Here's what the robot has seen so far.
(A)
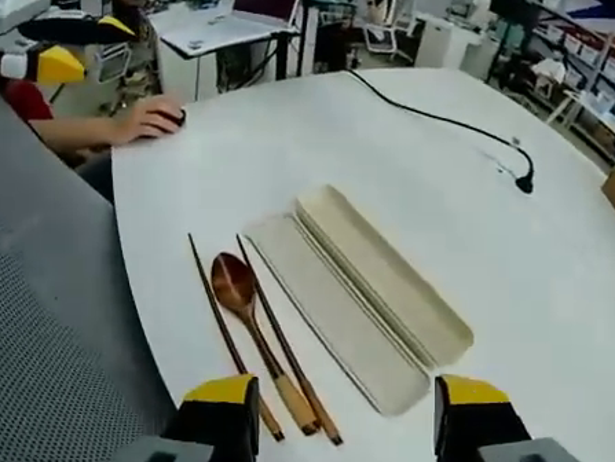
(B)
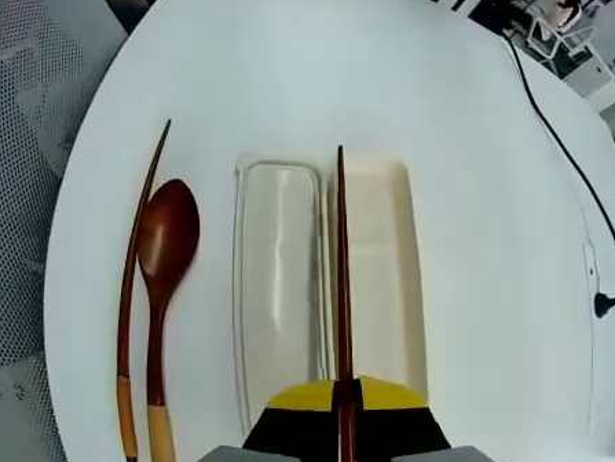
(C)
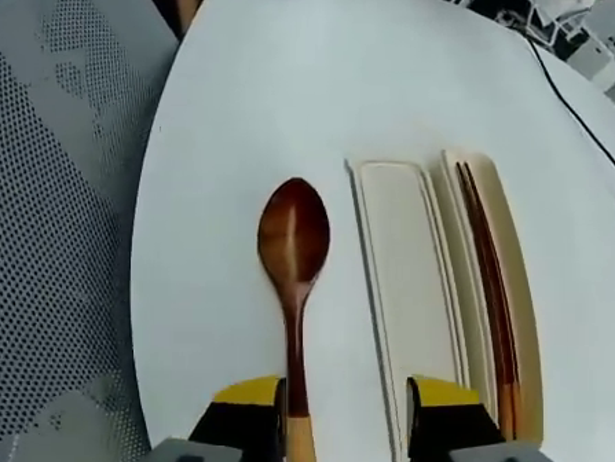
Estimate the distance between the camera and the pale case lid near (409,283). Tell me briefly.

Around 6.8 inches.

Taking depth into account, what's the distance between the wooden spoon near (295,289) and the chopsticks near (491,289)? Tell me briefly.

Around 5.3 inches, point to point.

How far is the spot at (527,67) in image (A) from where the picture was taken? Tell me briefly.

Close to 112.2 inches.

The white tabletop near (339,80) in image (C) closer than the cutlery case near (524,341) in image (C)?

no

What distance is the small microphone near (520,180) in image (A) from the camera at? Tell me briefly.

Maybe 16.7 inches.

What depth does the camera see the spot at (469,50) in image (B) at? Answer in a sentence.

It's 13.1 inches away.

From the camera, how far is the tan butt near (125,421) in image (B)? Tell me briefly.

About 4.8 inches from the camera.

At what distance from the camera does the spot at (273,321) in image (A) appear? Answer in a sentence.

I'd say 10.0 inches.

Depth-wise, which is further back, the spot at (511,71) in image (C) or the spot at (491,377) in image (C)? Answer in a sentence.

My answer is the spot at (511,71) in image (C).

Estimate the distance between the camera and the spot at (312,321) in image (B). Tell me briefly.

Close to 6.7 inches.

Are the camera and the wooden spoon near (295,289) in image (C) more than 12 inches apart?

no

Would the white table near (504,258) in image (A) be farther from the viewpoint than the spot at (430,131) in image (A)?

no

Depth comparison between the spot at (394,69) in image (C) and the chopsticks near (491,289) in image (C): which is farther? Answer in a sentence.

I'd go with the spot at (394,69) in image (C).

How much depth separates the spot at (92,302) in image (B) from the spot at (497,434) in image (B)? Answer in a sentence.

The spot at (497,434) in image (B) sits 0.9 inches further back.

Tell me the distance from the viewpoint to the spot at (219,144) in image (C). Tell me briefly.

Approximately 7.6 inches.

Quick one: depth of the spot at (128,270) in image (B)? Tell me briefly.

About 6.1 inches from the camera.

